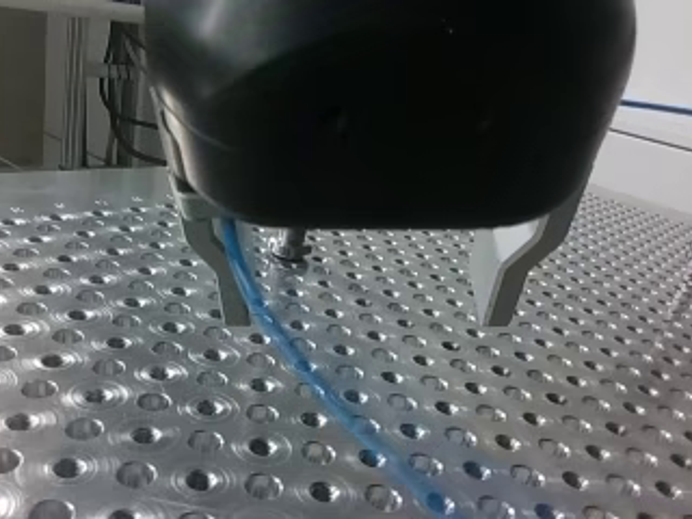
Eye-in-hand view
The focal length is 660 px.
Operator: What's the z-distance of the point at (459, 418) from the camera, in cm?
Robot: 19.5 centimetres
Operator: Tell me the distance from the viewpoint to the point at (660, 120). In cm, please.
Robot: 114.5 centimetres
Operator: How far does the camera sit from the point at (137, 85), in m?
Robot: 1.983 metres
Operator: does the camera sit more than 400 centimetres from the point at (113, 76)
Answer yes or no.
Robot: No
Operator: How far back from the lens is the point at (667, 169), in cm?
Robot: 104.3 centimetres
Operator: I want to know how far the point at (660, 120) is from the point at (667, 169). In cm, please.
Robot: 14.5 centimetres
